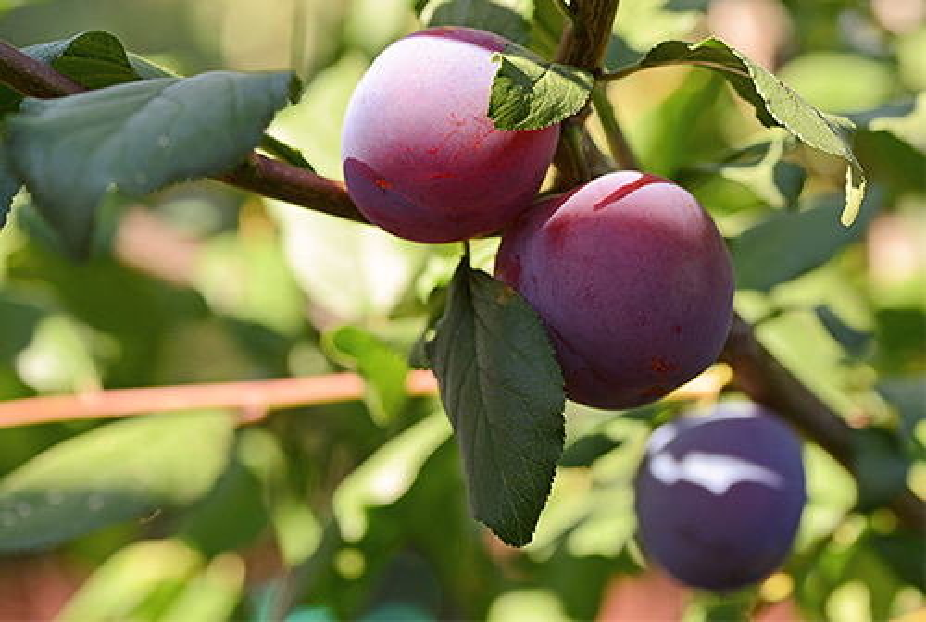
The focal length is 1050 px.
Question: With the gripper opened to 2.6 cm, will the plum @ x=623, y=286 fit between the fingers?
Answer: no

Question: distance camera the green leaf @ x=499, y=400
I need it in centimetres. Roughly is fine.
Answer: 21

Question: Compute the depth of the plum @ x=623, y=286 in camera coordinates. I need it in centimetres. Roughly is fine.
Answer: 21

